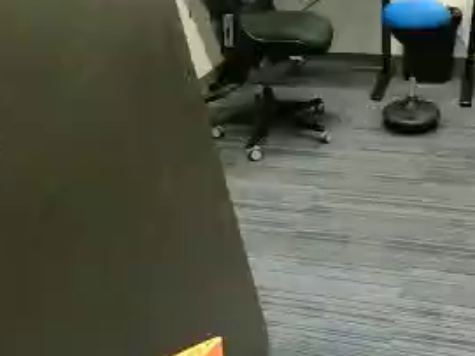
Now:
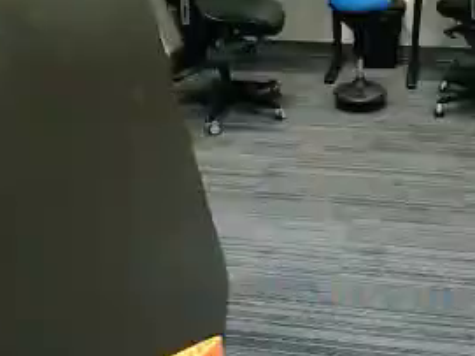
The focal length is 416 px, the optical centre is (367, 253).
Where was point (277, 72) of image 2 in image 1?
[321, 88]
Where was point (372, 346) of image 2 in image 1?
out of view
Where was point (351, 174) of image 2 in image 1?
[402, 211]
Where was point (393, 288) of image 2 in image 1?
out of view
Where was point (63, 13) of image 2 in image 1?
[38, 123]
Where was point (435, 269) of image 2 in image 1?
out of view
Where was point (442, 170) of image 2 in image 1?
out of view
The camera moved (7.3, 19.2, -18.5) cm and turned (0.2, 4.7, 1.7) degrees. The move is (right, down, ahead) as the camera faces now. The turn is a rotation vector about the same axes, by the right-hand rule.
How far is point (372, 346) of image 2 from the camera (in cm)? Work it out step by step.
In image 1: out of view, so can't triangulate
Depth ≈ 120.8 cm
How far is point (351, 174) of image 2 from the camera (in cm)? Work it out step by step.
In image 1: (402, 211)
Lens distortion: small
Without the rotation = (402, 211) rotated by (-0.2, -4.7, -1.7) degrees = (367, 212)
Shift in y = 212 − 174 = 38 px
Pixels from centre = 212 − 253 = -41 px
Depth = (focal length × move down − pixels from centre × move ahead) ÷ shift = (416 × 19.2 − (-41) × (-18.5)) ÷ 38 = (7987.2 − 758.5) ÷ 38 = 7228.7 ÷ 38 = 190.2 cm
